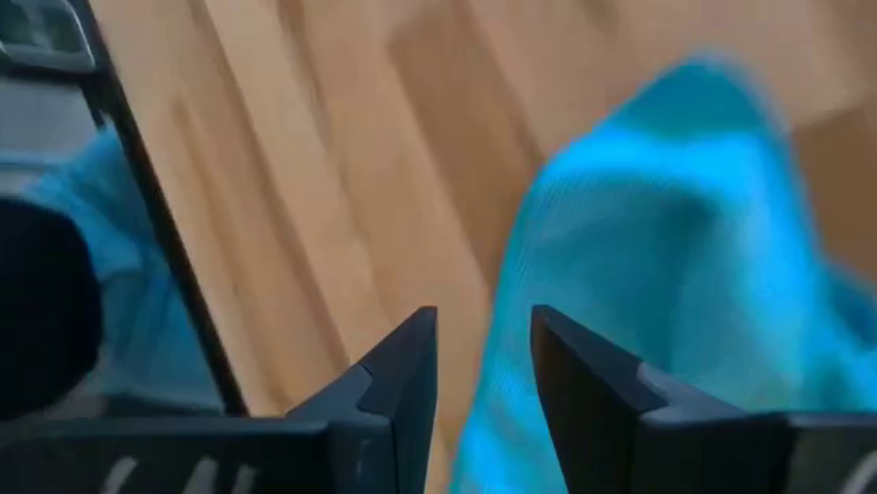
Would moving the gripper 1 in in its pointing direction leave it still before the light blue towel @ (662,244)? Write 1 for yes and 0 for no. 1
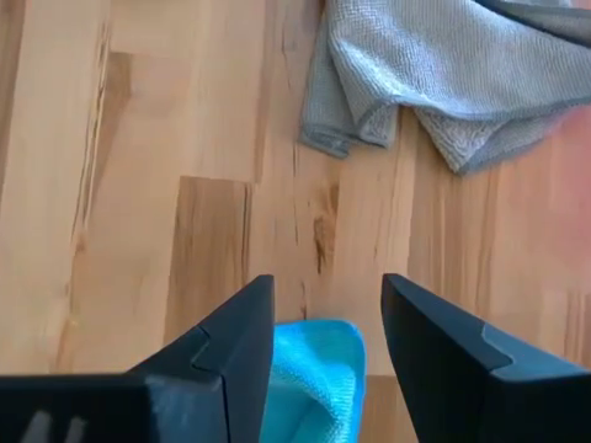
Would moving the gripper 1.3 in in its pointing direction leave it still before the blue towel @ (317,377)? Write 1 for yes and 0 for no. 1
